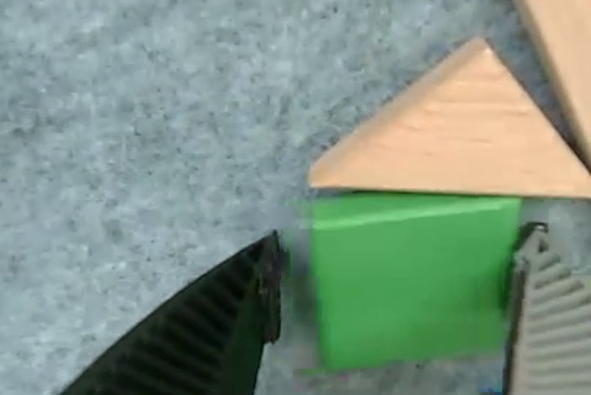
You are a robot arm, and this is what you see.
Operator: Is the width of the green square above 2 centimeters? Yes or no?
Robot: Yes.
